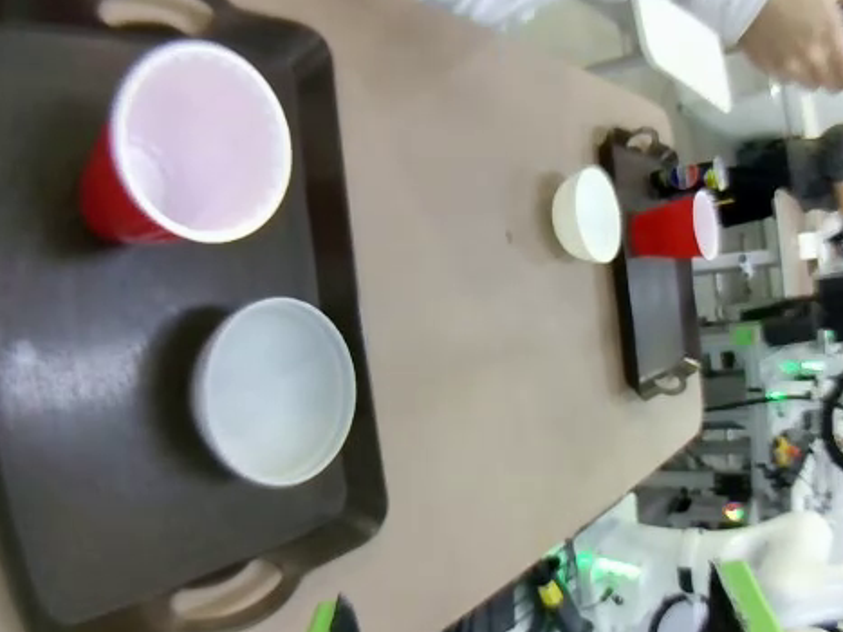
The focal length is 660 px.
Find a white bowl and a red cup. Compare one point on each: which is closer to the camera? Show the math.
White bowl: at (587, 213), depth ≈ 73.2 cm
Red cup: at (679, 230), depth ≈ 89.5 cm
Compare the depths: 73.2 < 89.5
Answer: white bowl
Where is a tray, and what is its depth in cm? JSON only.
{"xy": [118, 515], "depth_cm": 32.9}
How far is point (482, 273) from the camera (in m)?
0.644
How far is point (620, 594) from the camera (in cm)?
107.1
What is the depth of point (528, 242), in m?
0.715
